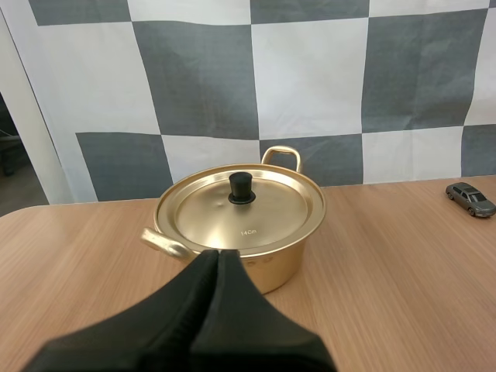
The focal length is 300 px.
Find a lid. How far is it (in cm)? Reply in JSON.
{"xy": [256, 209], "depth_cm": 29.0}
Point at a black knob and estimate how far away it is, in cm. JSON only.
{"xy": [240, 180], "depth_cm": 29.4}
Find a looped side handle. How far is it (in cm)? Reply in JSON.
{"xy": [276, 149], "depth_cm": 37.7}
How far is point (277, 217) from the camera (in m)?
0.284
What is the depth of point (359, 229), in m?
0.369
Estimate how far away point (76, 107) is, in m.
0.472
